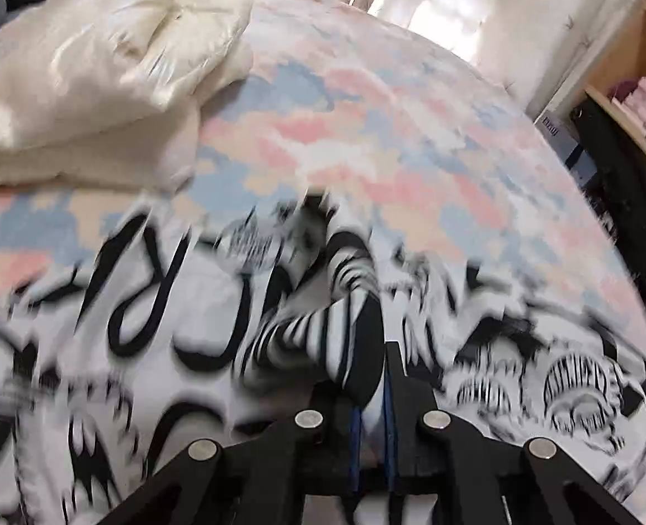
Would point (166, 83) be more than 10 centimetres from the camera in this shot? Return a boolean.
true
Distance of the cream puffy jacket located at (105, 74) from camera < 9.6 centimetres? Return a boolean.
false
